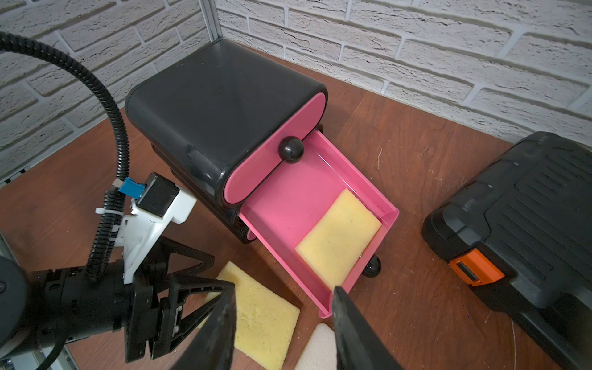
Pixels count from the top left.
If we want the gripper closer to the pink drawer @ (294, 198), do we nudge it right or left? Right
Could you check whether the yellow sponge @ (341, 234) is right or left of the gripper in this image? Right
